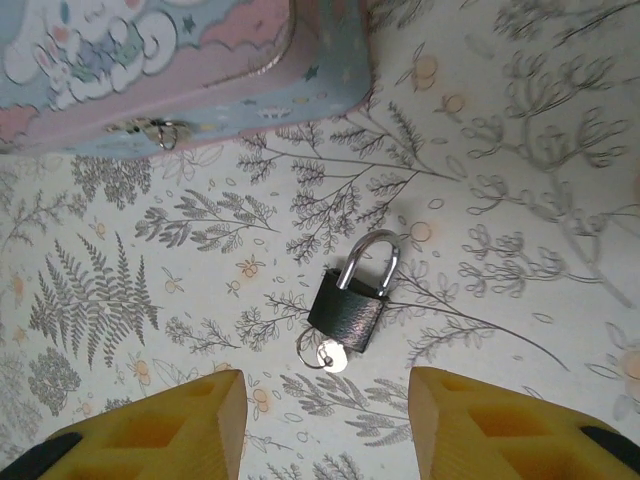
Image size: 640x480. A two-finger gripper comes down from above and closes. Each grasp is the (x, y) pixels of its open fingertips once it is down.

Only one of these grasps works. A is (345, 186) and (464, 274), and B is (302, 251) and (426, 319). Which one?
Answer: B

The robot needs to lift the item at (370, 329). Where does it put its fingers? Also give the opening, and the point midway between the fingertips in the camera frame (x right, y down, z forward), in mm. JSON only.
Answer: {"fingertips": [[312, 257], [413, 310]], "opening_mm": 54, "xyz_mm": [18, 20, 184]}

